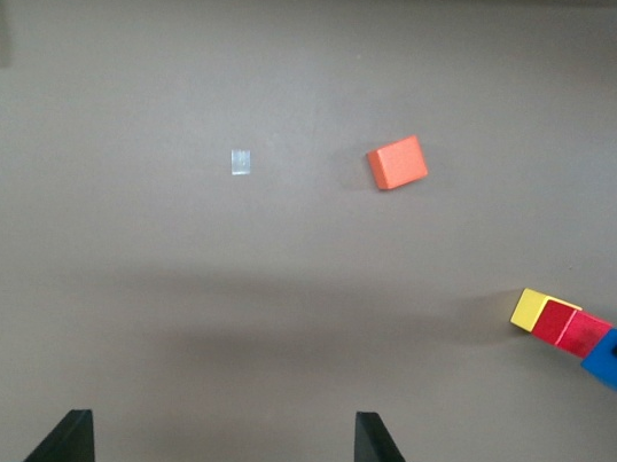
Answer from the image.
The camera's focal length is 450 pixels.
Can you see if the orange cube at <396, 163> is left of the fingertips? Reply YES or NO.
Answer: NO.
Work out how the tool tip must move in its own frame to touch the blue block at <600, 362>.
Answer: 13.7 in right / 2.6 in down / 10.3 in forward.
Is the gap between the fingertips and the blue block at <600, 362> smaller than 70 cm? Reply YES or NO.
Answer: YES.
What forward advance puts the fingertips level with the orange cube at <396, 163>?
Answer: Roughly 14.6 in.
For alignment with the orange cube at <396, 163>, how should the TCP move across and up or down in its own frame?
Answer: 7.0 in right / 5.4 in up.
